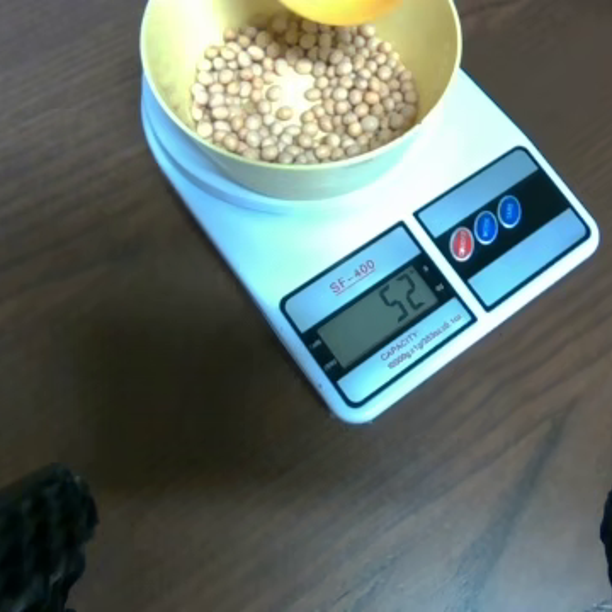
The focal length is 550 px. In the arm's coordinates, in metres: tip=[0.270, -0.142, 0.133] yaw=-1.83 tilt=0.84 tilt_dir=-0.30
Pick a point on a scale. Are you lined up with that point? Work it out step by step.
Scale: pixel (536, 255)
Spot straight below the gripper: (335, 517)
Offset right in the image ≈ 0.089 m
Offset up in the image ≈ 0.112 m
Image right, in the arm's axes = (cos(yaw), sin(yaw)) = (cos(-1.83), sin(-1.83)) = (-0.256, -0.967)
Image up, in the arm's axes = (-sin(yaw), cos(yaw)) = (0.967, -0.256)
Move = offset right × image right + offset up × image up = 0.089 × (-0.256, -0.967) + 0.112 × (0.967, -0.256) = (0.086, -0.115) m
Target = tip + move = (0.270, -0.142) + (0.086, -0.115) = (0.356, -0.257) m
Length of the move = √(0.086² + (-0.115)²) = 0.144 m
Lined up (within 0.02 m)? 0.144 ≥ 0.02, so no
